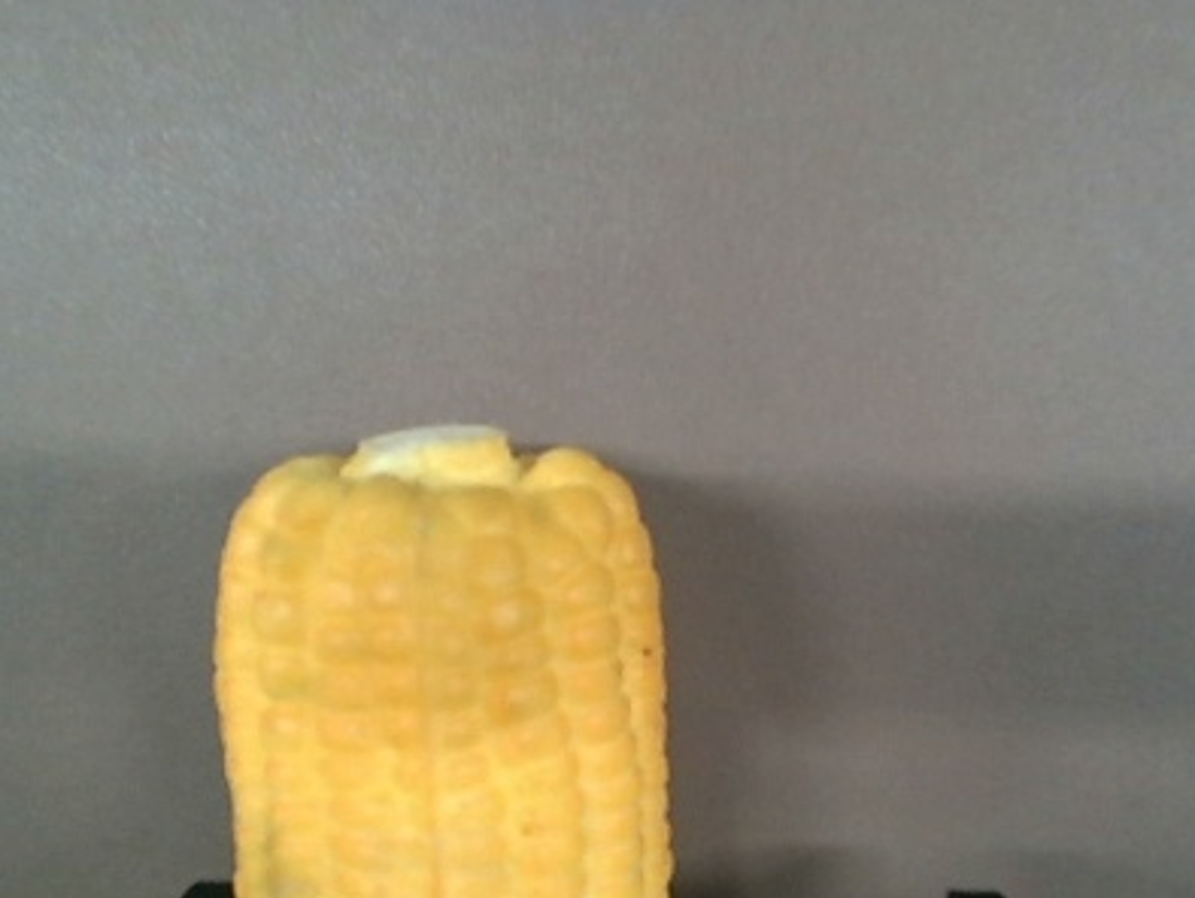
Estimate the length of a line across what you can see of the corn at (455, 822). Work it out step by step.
True span ~ 4.9 cm
Edge pixels: (236, 830), (666, 816)
Apparent span = sqrt((666 - 236)**2 + (830 - 816)**2) = 430 px
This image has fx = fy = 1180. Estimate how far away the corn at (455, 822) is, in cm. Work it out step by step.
Distance = focal length * true span / apparent span = 1180 * 4.9 / 430 = 13.4 cm
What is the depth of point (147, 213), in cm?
15.3
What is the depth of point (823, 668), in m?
0.161
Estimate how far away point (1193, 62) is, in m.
0.150
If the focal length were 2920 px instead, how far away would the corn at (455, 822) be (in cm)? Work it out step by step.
Distance = focal length * true span / apparent span = 2920 * 4.9 / 430 = 33.3 cm
